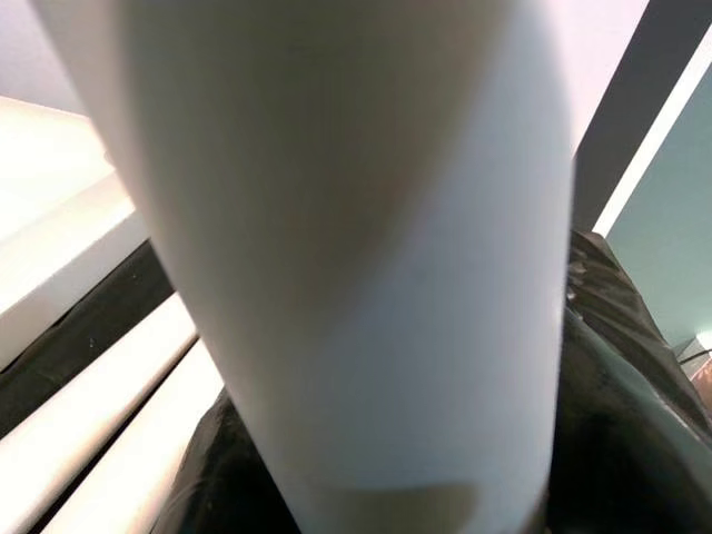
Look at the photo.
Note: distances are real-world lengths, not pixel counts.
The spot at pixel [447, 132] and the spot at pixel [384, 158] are 0.7 cm apart.
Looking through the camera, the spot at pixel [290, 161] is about 4.5 cm away.
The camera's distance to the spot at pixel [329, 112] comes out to 4.3 cm.
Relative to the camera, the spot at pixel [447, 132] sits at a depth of 4.5 cm.
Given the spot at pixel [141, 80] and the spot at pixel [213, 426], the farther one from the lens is the spot at pixel [213, 426].
